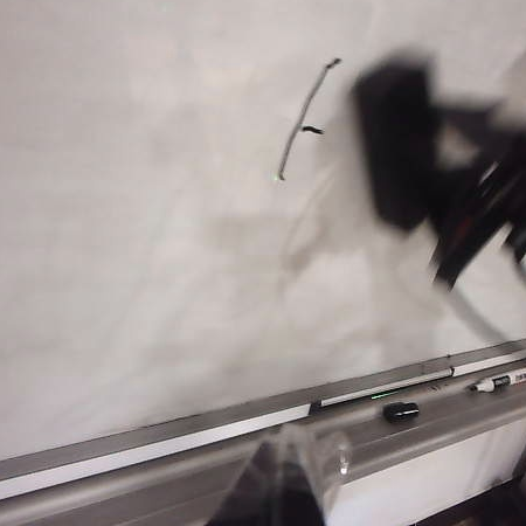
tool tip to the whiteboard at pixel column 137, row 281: 10.6 in
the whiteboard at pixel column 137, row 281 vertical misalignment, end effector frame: down: 4.1 in
